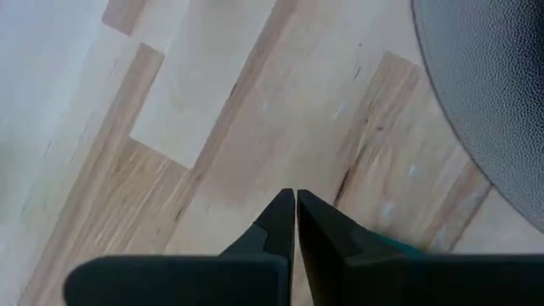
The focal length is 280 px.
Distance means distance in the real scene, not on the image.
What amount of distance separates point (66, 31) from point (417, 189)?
221 mm

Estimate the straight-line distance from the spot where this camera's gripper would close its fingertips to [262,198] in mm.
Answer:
51

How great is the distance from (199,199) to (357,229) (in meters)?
0.11

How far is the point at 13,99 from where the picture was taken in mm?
167

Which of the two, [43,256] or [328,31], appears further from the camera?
[43,256]

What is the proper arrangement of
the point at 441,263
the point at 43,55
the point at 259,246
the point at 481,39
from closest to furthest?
the point at 441,263, the point at 259,246, the point at 481,39, the point at 43,55

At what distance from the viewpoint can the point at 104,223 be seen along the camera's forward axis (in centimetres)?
16.8

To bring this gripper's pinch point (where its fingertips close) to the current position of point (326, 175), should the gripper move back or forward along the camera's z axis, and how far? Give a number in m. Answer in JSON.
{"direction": "forward", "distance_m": 0.044}

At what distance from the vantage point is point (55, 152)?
0.548 feet

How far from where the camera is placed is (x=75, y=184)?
0.17 metres

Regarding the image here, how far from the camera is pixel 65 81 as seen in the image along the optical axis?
0.16m

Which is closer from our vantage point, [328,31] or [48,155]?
[328,31]

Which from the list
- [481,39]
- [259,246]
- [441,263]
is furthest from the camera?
[481,39]

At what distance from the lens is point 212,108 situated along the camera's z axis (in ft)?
0.51

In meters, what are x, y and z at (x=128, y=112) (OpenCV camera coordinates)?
(-0.086, -0.025, 0.161)

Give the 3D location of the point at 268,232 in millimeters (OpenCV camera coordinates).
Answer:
(-2, 19, 68)

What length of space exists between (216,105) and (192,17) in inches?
2.01

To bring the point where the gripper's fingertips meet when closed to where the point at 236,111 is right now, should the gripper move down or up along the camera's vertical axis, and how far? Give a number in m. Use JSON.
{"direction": "up", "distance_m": 0.044}

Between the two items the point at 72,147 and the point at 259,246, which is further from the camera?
the point at 72,147

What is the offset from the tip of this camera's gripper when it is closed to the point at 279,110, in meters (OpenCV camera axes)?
(-0.007, -0.044, 0.043)

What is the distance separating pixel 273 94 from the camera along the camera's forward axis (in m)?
0.15

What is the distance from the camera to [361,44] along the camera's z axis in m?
0.15

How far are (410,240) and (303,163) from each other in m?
0.07

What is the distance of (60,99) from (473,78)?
234 millimetres

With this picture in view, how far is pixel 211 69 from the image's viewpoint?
0.15 m

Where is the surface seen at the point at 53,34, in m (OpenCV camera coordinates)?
(-0.131, -0.072, 0.161)

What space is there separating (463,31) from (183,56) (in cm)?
15.1
